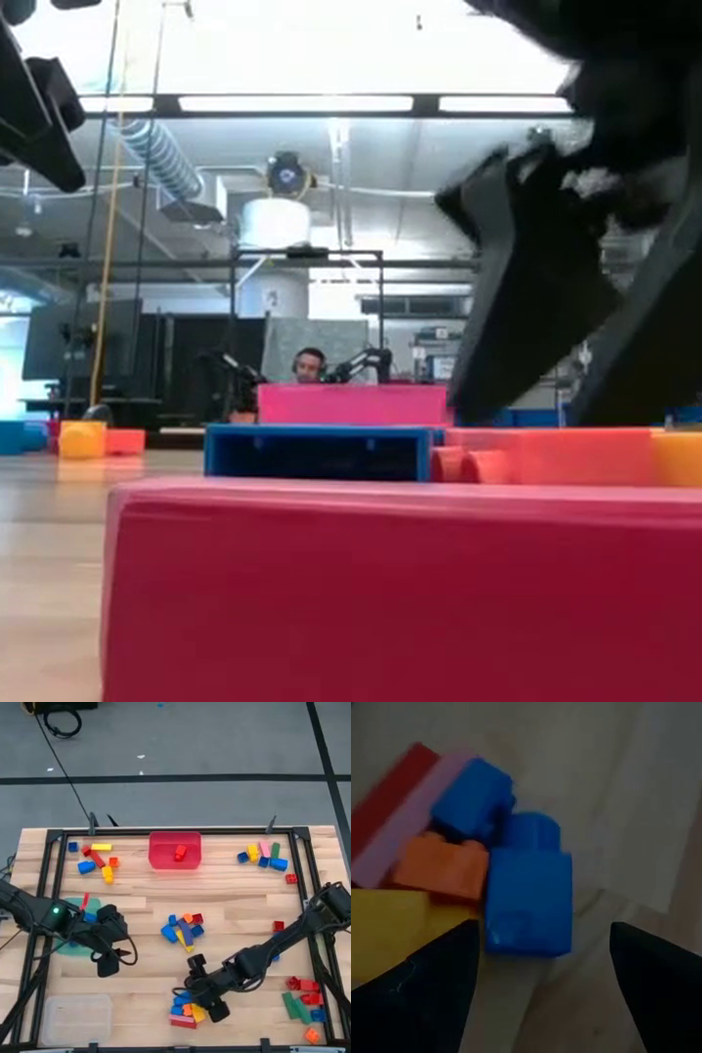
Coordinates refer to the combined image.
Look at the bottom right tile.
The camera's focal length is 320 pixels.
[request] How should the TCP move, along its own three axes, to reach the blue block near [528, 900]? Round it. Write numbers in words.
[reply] Left: one centimetre, up: one centimetre, forward: zero centimetres
